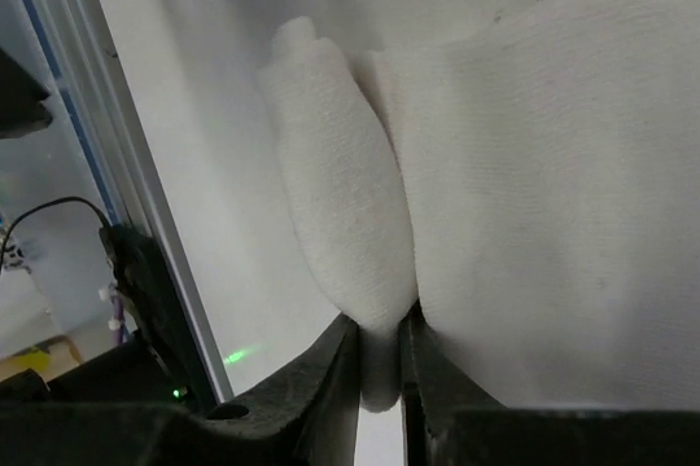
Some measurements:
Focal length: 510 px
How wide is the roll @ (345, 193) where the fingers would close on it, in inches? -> 1.1
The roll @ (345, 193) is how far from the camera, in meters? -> 0.123
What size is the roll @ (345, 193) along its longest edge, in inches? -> 4.1
